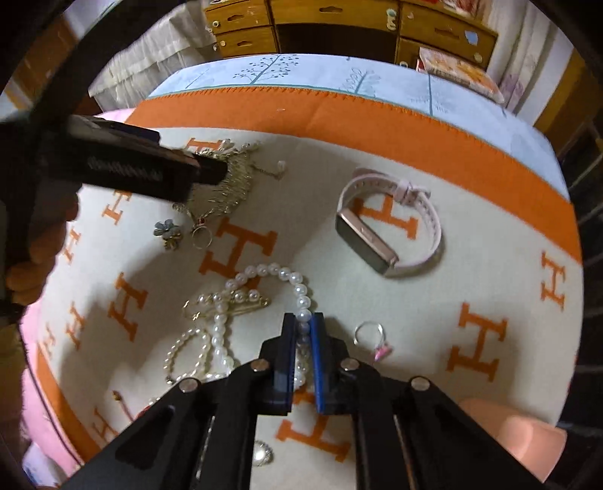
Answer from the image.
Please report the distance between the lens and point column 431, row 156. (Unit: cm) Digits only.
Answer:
15.5
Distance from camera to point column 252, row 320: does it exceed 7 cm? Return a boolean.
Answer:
true
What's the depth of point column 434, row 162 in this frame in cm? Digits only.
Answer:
15.3
